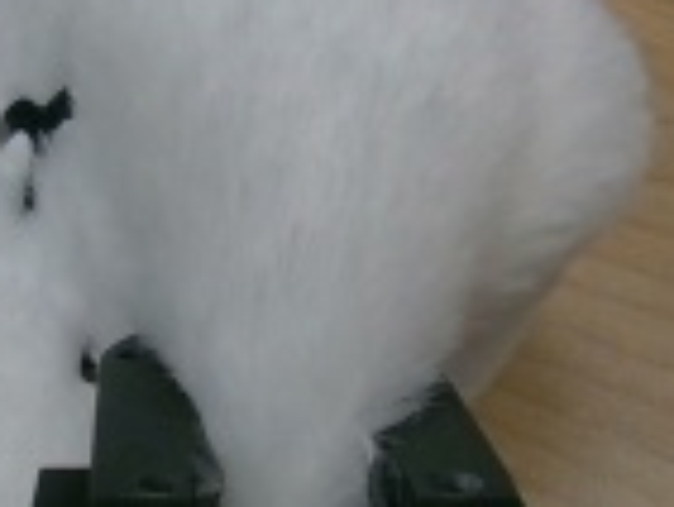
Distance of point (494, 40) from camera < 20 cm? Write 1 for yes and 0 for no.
1
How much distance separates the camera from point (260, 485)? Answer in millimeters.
80 mm
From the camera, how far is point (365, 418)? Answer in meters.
0.082 m
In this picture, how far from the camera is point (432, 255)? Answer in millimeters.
83 mm
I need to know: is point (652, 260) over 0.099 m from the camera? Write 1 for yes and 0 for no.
1
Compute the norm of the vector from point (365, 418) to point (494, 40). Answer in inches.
1.3 in
